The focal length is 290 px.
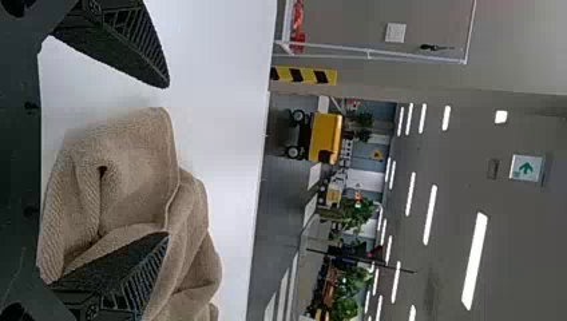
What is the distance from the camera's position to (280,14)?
85.77 inches

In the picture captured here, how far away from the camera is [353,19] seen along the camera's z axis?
206.5 cm

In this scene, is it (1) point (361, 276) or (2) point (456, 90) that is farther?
(1) point (361, 276)

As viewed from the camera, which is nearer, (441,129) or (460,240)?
(460,240)

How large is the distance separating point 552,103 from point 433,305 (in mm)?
4323

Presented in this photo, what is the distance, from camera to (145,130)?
0.297 m

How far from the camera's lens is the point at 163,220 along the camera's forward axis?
287mm

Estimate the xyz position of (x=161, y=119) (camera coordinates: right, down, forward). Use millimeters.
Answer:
(-130, -42, 307)

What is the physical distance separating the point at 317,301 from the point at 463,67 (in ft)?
30.831

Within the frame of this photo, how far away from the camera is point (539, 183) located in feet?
8.821

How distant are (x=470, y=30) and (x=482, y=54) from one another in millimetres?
249

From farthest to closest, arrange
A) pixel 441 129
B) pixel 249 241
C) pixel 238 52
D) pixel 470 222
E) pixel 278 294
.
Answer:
pixel 441 129 → pixel 278 294 → pixel 470 222 → pixel 249 241 → pixel 238 52

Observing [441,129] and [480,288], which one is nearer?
[480,288]

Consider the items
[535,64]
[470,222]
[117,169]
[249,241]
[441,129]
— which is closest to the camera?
[117,169]

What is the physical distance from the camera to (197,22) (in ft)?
1.231

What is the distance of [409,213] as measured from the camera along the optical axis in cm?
800.9

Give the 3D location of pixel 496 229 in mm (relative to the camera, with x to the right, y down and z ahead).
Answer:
(2475, 814, 3329)

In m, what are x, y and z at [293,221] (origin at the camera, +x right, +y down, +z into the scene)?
(0.190, 1.188, 5.555)

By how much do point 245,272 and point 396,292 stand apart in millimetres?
8510

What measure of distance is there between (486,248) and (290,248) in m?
3.254

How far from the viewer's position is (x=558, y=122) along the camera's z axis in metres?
2.551

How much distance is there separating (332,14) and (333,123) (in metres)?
2.142

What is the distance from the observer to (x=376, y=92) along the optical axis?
234.8 cm
